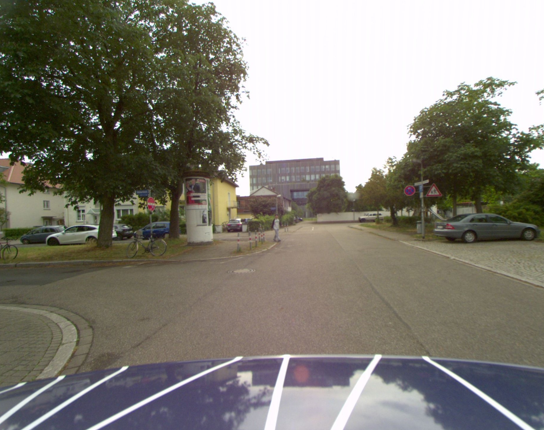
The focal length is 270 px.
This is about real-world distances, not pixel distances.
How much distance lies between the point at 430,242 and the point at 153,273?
1385cm

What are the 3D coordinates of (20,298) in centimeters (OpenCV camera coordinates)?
(-580, 194, 659)

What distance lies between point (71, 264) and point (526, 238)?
788 inches

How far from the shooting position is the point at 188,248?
14.7 m

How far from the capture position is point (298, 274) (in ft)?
24.8

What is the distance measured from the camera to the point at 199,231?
48.5 ft

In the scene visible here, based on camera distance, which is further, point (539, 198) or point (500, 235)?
point (539, 198)

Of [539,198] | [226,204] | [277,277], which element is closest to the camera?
[277,277]

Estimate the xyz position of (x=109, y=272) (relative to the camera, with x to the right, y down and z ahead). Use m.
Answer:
(-5.44, 1.95, 9.44)

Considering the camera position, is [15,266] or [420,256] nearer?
[420,256]

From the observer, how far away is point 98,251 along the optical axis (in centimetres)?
1344

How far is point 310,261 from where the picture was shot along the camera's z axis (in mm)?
9780

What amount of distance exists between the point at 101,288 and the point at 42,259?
821 centimetres

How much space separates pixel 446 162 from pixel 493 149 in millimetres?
2088

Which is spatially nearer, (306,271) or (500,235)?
(306,271)

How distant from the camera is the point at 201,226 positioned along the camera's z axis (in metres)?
14.8

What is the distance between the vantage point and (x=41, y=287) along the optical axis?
24.7 ft

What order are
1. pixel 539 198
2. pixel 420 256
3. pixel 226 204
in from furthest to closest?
1. pixel 226 204
2. pixel 539 198
3. pixel 420 256

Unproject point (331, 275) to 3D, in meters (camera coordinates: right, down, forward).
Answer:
(1.67, 1.65, 7.31)

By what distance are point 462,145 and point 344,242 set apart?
8057 mm

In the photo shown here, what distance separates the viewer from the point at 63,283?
7.98m

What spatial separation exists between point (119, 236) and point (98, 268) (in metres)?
17.3

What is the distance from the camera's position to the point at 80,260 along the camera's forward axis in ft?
39.2
